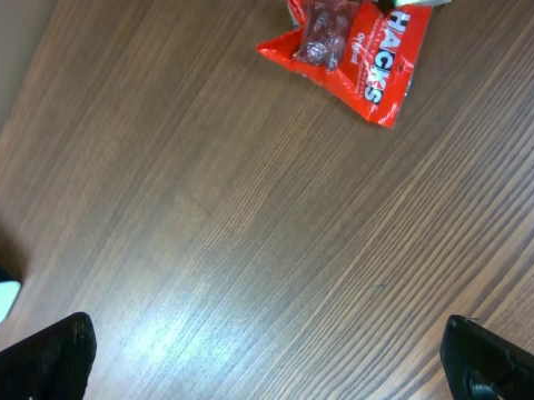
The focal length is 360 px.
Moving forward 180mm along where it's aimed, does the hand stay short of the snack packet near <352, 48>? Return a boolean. True
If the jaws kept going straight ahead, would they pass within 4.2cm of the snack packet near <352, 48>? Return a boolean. False
